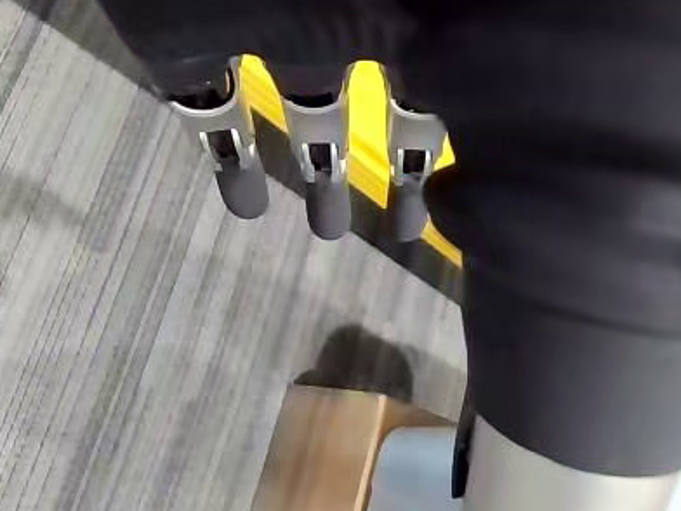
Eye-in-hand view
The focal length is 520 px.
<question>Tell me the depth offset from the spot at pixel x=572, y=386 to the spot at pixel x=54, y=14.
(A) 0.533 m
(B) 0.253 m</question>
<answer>A</answer>
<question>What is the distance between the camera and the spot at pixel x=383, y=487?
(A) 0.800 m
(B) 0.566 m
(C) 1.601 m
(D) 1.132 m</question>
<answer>B</answer>
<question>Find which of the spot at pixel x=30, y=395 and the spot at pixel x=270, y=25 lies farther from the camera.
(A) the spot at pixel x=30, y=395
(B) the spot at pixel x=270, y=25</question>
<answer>A</answer>
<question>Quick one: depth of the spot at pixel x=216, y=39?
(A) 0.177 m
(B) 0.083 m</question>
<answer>B</answer>
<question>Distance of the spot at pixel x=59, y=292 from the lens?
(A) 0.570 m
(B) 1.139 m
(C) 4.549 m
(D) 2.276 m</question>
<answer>A</answer>
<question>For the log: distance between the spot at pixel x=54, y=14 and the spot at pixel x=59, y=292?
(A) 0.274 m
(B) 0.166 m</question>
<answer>A</answer>
